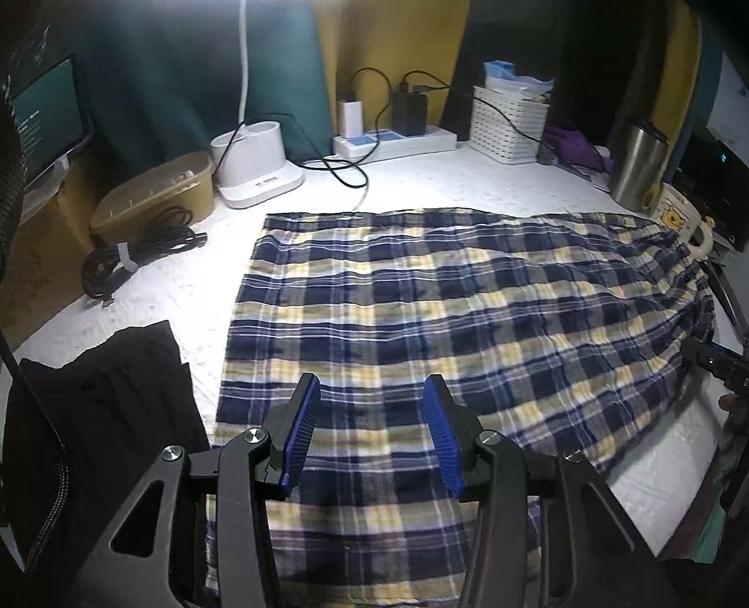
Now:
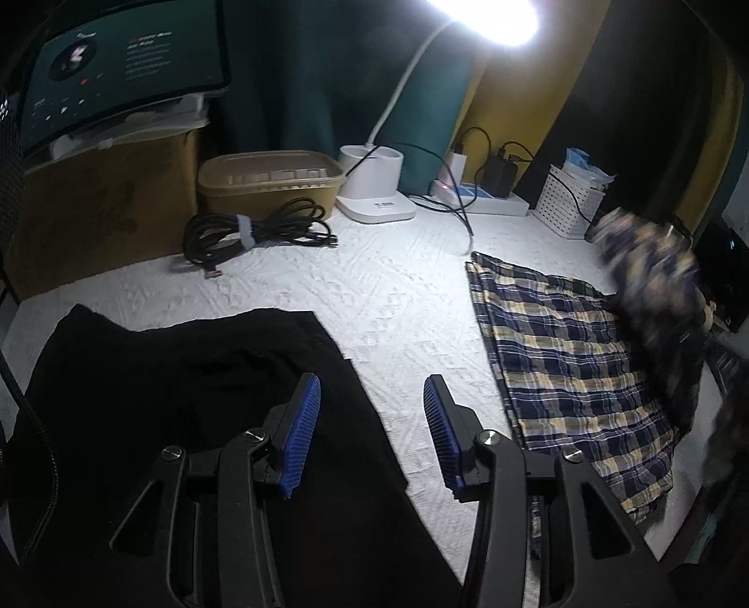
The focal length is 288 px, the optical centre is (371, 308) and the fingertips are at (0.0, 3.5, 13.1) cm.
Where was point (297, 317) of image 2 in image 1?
[149, 331]
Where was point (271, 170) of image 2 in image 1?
[146, 189]
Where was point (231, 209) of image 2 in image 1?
[117, 239]
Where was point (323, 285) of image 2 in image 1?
[182, 289]
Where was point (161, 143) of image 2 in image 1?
[40, 214]
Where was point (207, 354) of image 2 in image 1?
[85, 377]
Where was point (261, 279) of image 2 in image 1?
[137, 298]
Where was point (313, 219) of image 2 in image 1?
[184, 224]
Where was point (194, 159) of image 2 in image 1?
[83, 206]
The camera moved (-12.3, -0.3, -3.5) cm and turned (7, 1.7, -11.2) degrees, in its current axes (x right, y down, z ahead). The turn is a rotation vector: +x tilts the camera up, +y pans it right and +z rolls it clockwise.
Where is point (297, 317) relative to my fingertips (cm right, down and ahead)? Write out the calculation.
Same point in image 1: (149, 331)
Lens distortion: too large to triangulate
Estimated depth ≈ 19.7 cm
Right of the camera = (x − centre x) × depth ÷ focal length = (297 − 371) × 19.7 ÷ 288 = -5.1 cm
Down from the camera = (y − centre y) × depth ÷ focal length = (317 − 308) × 19.7 ÷ 288 = 0.6 cm
From the fingertips = (right, down, depth) − fingertips = (-5.1, 0.6, 19.7) − (0.0, 3.5, 13.1) = (-5.1, -2.9, 6.6) cm
Between the fingers? no
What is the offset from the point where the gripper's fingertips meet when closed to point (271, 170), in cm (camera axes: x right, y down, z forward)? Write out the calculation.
Same point in image 1: (146, 189)
Lens distortion: too large to triangulate
Estimated depth ≈ 27.1 cm
Right of the camera ≈ -10.8 cm
Down from the camera ≈ -14.9 cm
From the fingertips = (right, down, depth) − fingertips = (-10.8, -14.9, 27.1) − (0.0, 3.5, 13.1) = (-10.8, -18.4, 14.0) cm
Between the fingers? no
